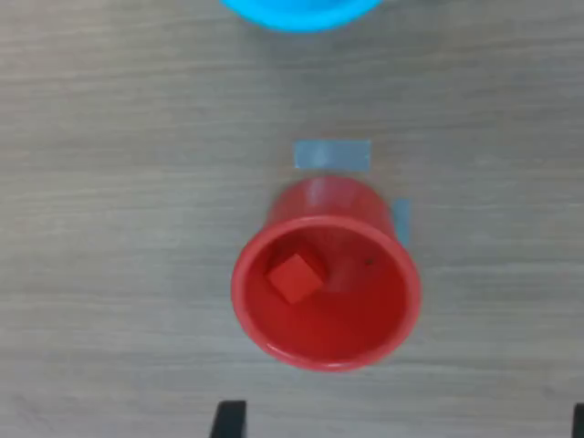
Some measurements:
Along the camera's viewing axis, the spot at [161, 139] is 326 mm out.
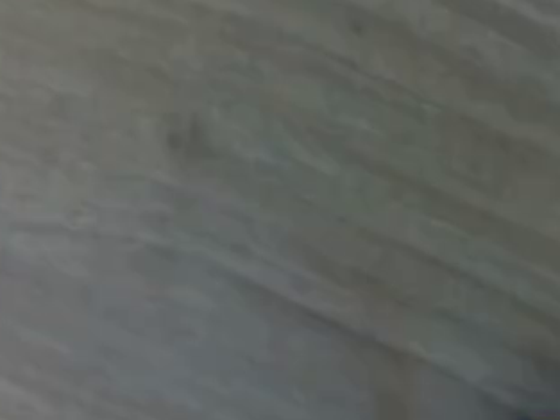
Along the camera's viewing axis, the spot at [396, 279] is 167 mm out.
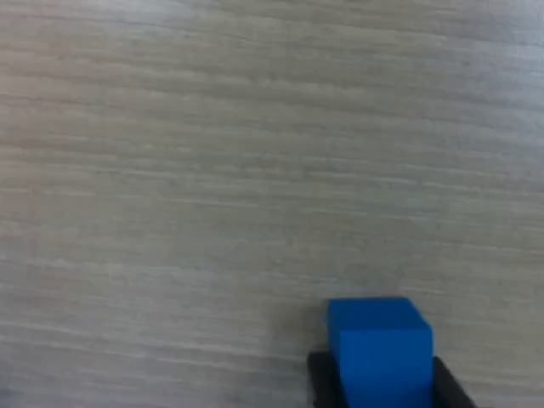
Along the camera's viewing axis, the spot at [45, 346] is 166 mm out.
